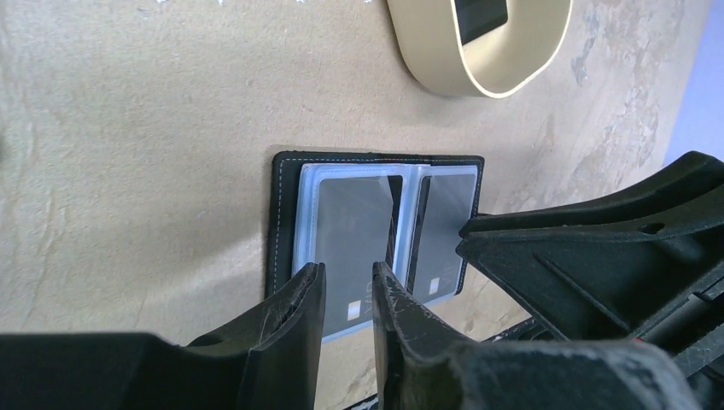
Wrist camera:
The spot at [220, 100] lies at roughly 14cm from the camera.
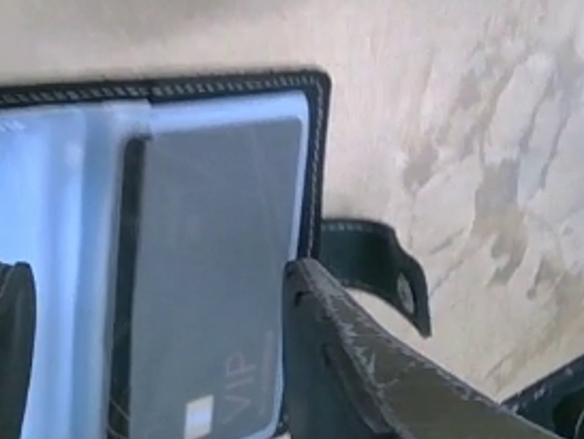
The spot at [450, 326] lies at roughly 32cm from the camera.
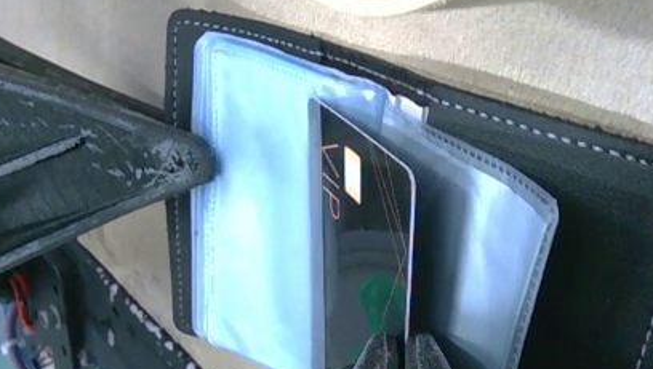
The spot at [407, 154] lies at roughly 15cm from the camera.
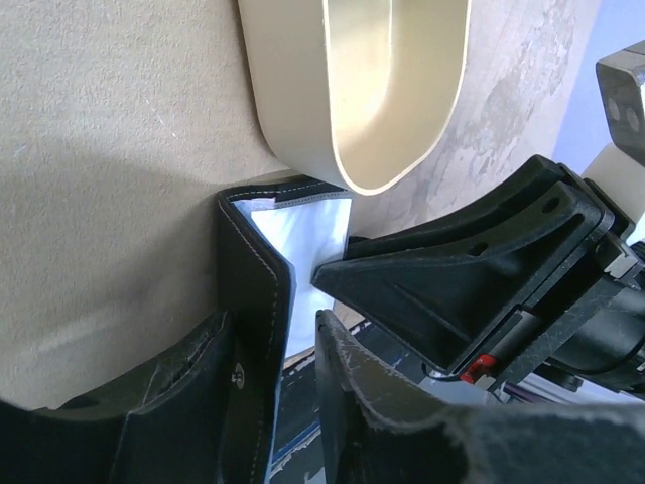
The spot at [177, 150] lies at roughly 15cm from the camera.
